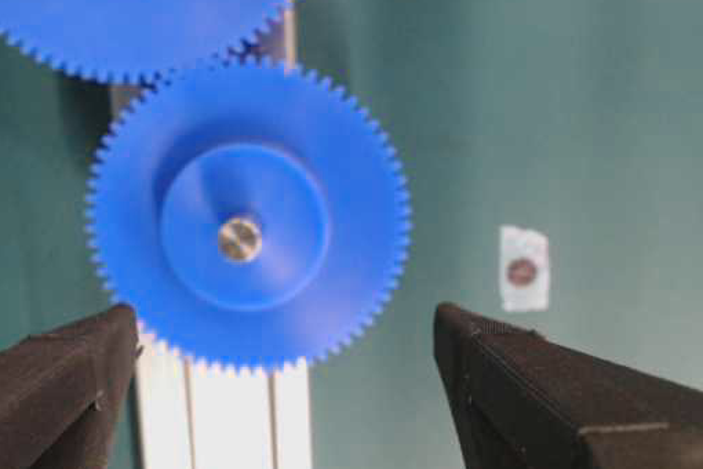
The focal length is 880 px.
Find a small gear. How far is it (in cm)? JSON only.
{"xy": [250, 224], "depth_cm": 24.7}
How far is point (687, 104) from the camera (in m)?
0.315
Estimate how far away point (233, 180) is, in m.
0.262
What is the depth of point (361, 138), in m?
0.263
